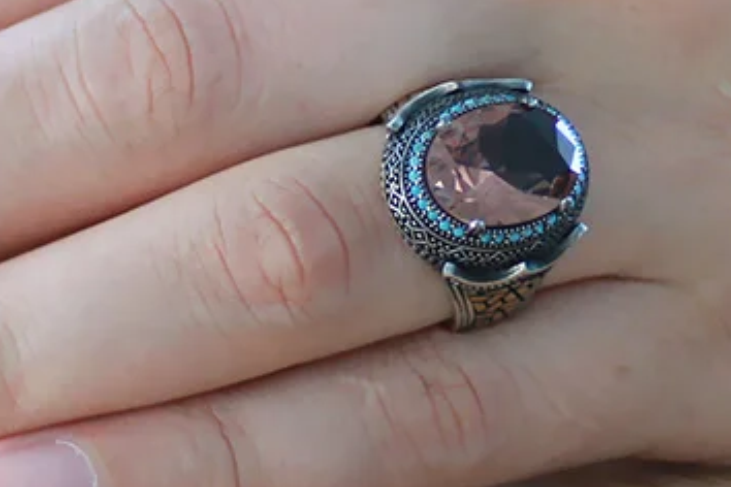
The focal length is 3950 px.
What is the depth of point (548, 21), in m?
0.403
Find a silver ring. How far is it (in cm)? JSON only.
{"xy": [486, 190], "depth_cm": 39.4}
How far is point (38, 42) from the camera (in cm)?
40.0
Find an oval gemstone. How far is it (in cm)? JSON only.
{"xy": [500, 164], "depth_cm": 39.4}
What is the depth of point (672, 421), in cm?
40.7
